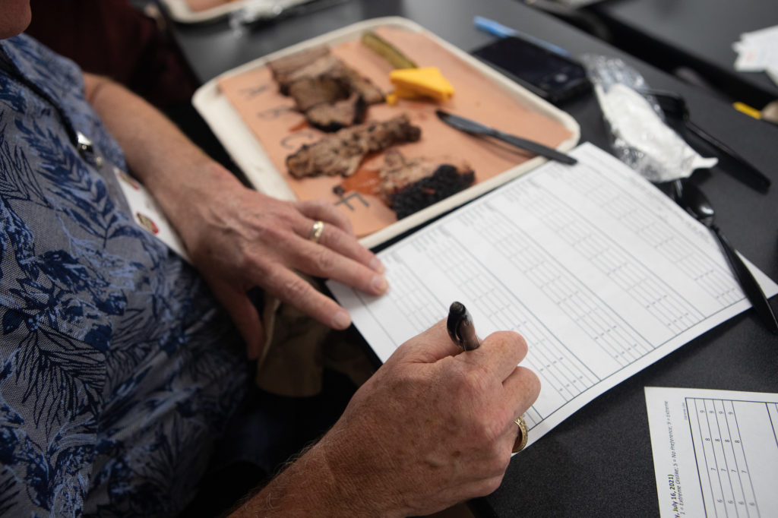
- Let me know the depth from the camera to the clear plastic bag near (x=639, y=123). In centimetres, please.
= 54.7
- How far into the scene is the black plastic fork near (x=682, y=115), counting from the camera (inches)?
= 22.2
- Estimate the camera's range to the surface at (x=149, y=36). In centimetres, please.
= 85.0
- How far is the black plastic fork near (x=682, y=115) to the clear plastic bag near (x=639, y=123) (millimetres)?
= 58
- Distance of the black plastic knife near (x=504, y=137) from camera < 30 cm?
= No.
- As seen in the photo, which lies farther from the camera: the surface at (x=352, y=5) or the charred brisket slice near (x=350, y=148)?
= surface at (x=352, y=5)
